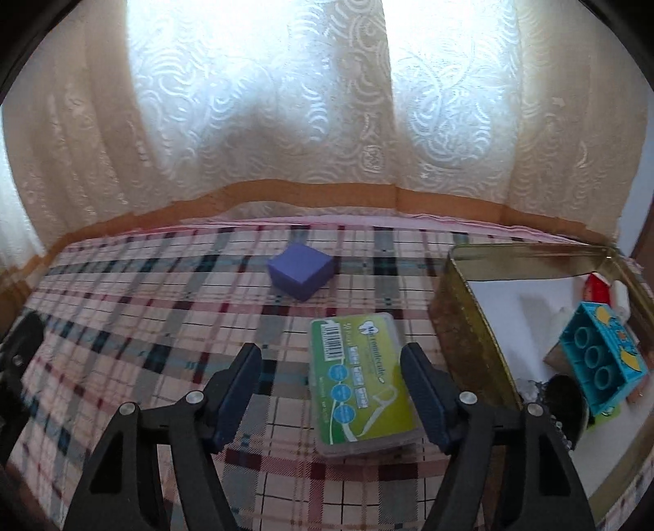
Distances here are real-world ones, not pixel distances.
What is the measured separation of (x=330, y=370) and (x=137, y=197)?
13.17 inches

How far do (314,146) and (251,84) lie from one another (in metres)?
0.105

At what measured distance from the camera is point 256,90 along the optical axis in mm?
201

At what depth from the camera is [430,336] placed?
0.160 m

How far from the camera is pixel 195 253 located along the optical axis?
23.8cm

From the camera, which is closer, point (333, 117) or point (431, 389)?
point (431, 389)

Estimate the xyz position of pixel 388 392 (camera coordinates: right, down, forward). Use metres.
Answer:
(0.027, 0.052, 0.107)

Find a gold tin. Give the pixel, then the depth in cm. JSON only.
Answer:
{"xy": [462, 318], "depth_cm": 12.4}

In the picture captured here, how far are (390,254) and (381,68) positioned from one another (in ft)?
0.573

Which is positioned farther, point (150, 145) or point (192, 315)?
point (150, 145)

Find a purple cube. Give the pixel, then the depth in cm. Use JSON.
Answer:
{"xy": [301, 271], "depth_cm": 18.5}

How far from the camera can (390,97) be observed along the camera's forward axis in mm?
181

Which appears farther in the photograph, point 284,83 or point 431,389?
point 284,83

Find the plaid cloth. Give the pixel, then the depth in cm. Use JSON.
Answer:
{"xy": [163, 310], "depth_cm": 18.1}

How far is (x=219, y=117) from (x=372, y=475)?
336 mm

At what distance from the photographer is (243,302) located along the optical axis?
7.39 inches

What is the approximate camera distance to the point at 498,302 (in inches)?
6.44

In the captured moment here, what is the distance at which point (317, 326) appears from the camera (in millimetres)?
136

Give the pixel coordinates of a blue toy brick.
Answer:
[604,363]

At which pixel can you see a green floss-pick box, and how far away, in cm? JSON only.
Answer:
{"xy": [362, 385], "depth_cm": 11.1}

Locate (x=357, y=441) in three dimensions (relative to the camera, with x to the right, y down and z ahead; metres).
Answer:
(0.012, 0.070, 0.094)

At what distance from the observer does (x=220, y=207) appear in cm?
28.4
